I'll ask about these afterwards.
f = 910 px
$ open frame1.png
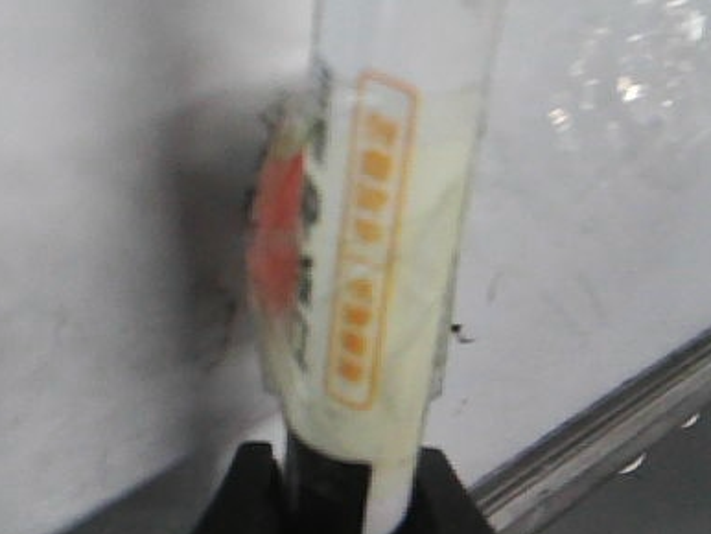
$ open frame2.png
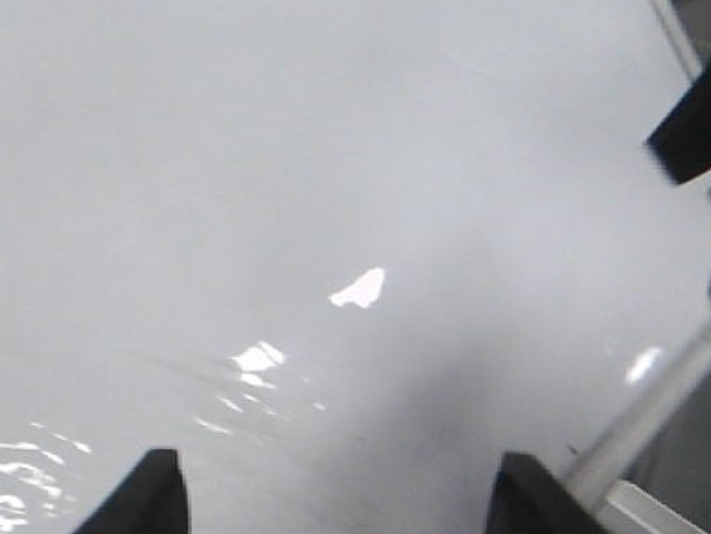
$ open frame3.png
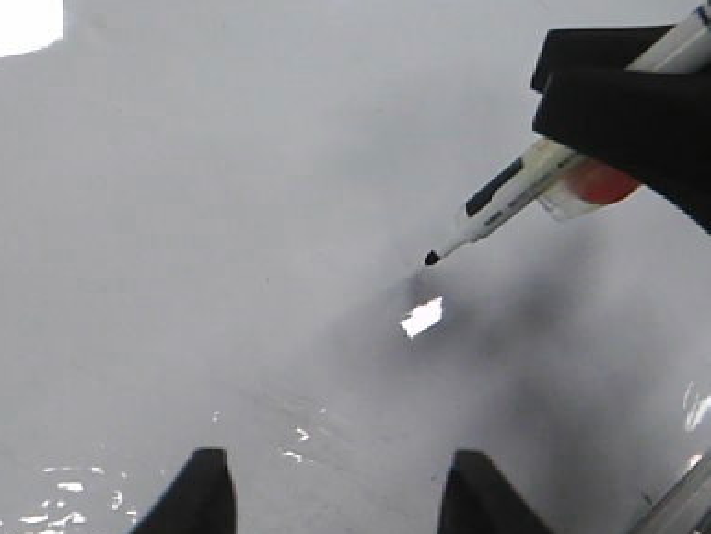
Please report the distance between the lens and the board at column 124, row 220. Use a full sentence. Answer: Along the camera's viewing axis, the board at column 124, row 220 is 28.6 cm out.
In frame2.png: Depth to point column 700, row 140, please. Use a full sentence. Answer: The image puts point column 700, row 140 at a depth of 24.8 cm.
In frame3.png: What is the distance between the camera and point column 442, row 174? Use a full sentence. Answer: Point column 442, row 174 lies at roughly 37.6 cm from the camera.
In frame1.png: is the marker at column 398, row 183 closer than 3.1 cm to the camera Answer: no
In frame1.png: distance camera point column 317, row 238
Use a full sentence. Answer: The image puts point column 317, row 238 at a depth of 8.2 cm.
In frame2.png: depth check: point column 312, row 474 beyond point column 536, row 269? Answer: no
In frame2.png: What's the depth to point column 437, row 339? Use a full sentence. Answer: The distance between the lens and point column 437, row 339 is 37.5 cm.
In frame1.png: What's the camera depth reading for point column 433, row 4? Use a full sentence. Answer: Point column 433, row 4 is at a depth of 7.0 cm.
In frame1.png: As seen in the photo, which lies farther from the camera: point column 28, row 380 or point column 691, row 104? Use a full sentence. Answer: For point column 28, row 380 versus point column 691, row 104, the deeper object is point column 691, row 104.
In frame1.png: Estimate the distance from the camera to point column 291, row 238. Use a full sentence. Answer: From where the picture was taken, point column 291, row 238 is about 8.6 cm away.
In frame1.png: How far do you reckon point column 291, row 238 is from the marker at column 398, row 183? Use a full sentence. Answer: The distance of point column 291, row 238 from the marker at column 398, row 183 is about 1.5 cm.
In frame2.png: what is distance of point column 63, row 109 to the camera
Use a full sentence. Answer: Point column 63, row 109 is at a depth of 29.1 cm.
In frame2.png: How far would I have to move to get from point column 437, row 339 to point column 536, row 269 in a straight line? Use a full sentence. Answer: The distance from point column 437, row 339 to point column 536, row 269 is 7.8 cm.
